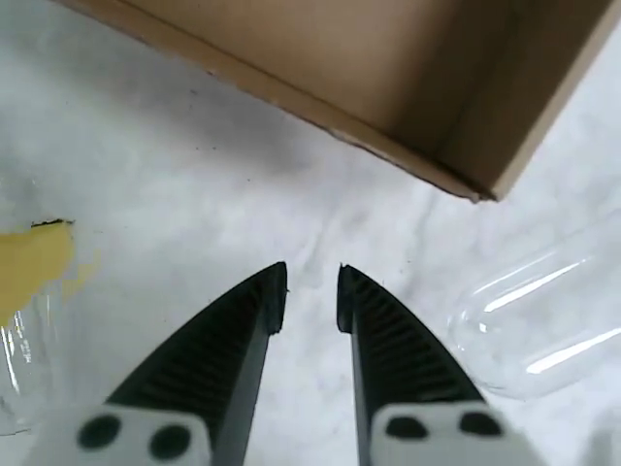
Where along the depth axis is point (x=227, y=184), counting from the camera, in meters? 0.161 meters
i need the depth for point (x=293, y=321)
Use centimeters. 17.6 centimeters
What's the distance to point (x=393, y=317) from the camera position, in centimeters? 11.2 centimeters
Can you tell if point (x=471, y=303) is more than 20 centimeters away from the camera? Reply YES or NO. NO
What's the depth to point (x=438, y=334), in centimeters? 17.4 centimeters
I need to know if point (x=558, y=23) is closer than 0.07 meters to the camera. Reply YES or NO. NO
